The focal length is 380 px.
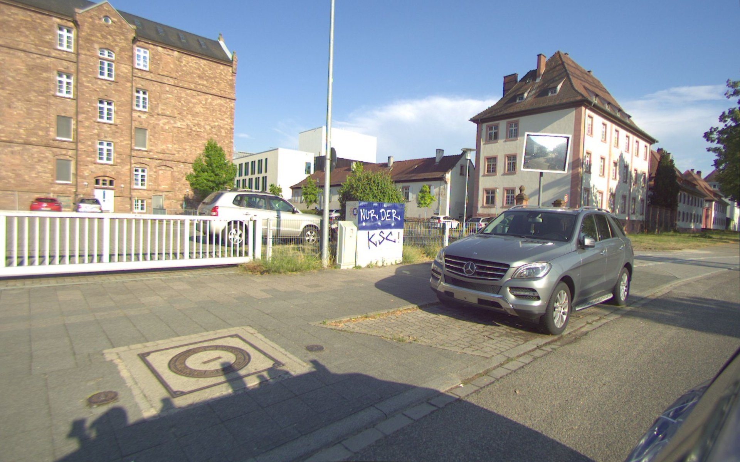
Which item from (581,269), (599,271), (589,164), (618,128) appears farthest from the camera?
(618,128)

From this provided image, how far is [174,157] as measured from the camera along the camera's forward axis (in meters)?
40.6

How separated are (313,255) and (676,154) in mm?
70263

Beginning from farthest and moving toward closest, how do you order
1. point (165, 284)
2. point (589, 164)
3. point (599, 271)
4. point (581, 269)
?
point (589, 164)
point (165, 284)
point (599, 271)
point (581, 269)

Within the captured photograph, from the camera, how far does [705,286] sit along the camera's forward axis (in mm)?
9308

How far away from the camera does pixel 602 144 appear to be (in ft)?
121

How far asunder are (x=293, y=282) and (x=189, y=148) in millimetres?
39493

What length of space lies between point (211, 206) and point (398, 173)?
42.8m

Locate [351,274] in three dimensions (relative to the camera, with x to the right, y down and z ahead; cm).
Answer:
(-30, 102, 848)

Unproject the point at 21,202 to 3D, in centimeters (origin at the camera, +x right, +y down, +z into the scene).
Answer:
(-2975, -201, 3310)

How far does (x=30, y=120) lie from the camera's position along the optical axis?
109 ft

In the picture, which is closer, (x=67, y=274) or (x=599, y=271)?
(x=599, y=271)

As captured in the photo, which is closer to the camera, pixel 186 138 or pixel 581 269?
pixel 581 269

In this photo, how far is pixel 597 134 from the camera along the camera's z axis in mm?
35924

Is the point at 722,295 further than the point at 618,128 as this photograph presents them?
No

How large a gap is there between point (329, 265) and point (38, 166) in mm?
37603

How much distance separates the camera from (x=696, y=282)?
1003 cm

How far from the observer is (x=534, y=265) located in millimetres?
5057

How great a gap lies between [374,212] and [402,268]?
5.11 feet

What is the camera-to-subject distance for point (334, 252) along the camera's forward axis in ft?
32.5

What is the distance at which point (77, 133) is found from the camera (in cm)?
3529

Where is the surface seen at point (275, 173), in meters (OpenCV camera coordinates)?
(-18.38, -10.63, 78.87)

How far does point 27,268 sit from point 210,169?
1232 inches
